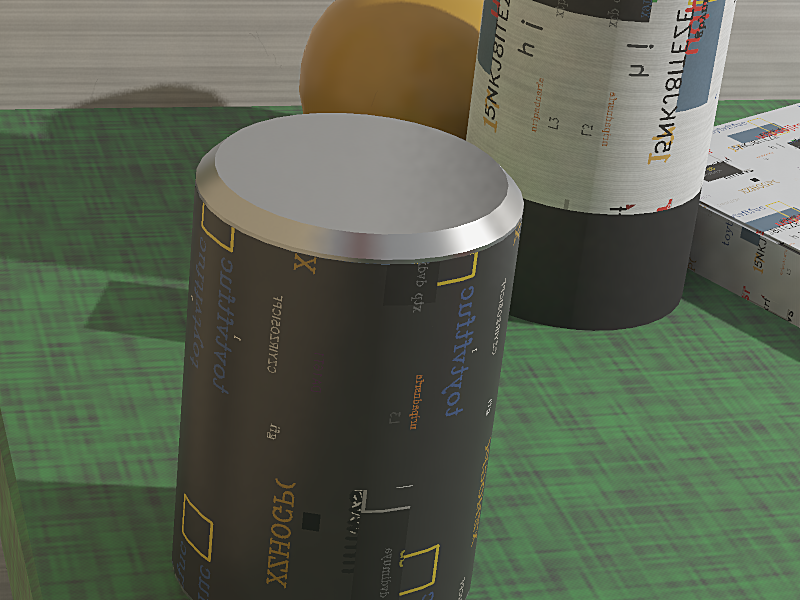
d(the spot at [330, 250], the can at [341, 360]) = 26 mm
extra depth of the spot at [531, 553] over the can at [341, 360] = 88 mm
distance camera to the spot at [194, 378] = 476 mm
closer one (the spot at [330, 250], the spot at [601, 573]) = the spot at [330, 250]
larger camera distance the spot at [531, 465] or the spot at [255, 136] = the spot at [531, 465]
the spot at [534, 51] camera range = 618 mm
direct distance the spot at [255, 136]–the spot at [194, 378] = 57 mm
